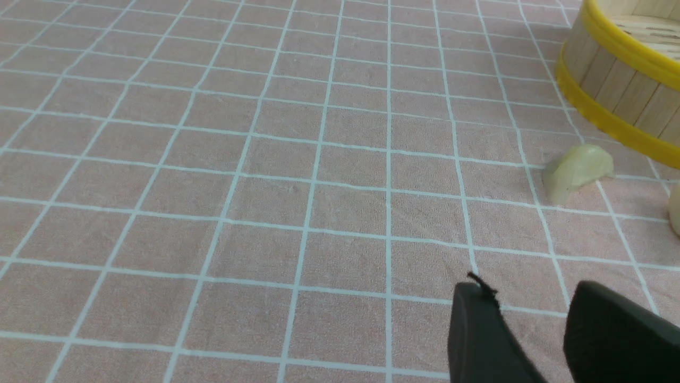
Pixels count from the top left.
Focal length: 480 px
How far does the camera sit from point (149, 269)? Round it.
about 0.25 m
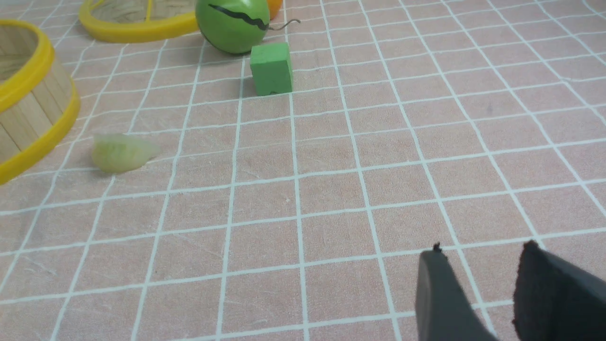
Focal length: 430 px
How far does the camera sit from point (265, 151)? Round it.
about 0.36 m
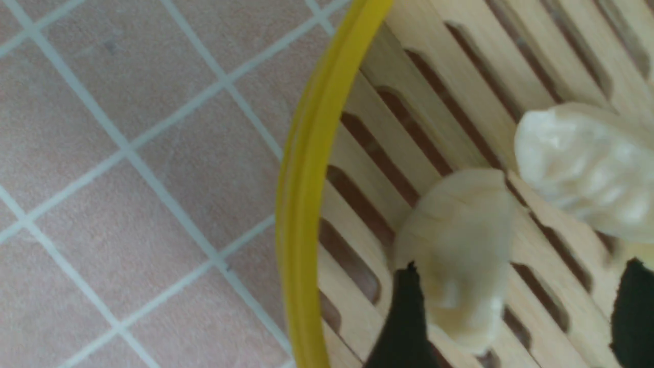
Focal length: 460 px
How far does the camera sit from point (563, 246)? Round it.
about 0.16 m
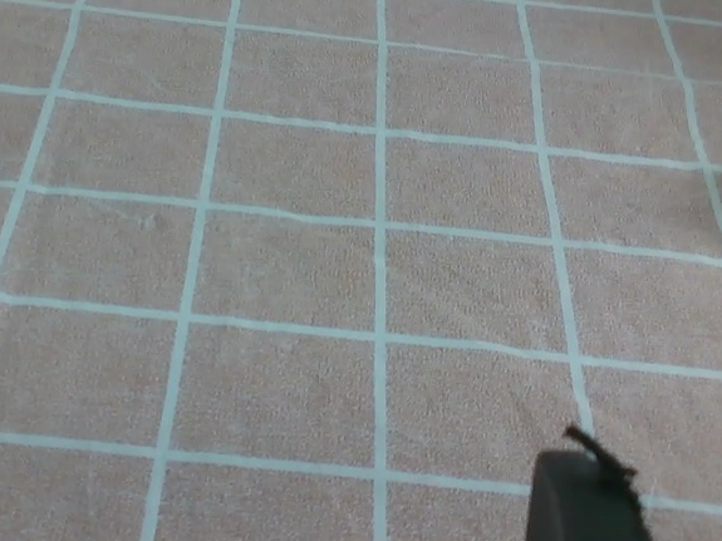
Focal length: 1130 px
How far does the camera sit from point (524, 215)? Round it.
about 0.33 m
